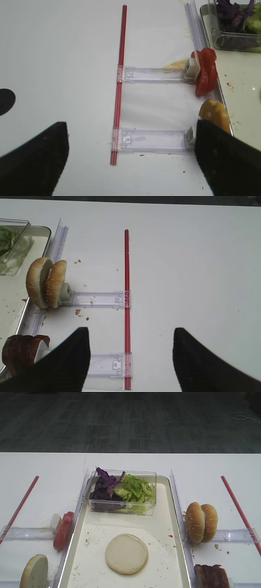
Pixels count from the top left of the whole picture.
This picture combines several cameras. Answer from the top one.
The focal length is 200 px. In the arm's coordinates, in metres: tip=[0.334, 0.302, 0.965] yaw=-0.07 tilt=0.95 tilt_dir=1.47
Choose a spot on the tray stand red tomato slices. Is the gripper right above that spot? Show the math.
Tray stand red tomato slices: at (206, 72)
Going straight down, the gripper lands at: (125, 185)
Error right in the picture ≈ 0.143 m
Error up in the picture ≈ 0.174 m
Picture right, in the arm's axes = (cos(yaw), sin(yaw)) = (cos(-0.07), sin(-0.07)) = (0.998, -0.070)
Picture up, in the arm's axes = (-sin(yaw), cos(yaw)) = (0.070, 0.998)
Move = error right × picture right + error up × picture up = 0.143 × (0.998, -0.070) + 0.174 × (0.070, 0.998) = (0.155, 0.164) m
Goal = tip + move = (0.334, 0.302) + (0.155, 0.164) = (0.489, 0.466) m
Distance to move = √(0.155² + 0.164²) = 0.226 m
Lined up (within 0.02 m)? 0.226 ≥ 0.02, so no
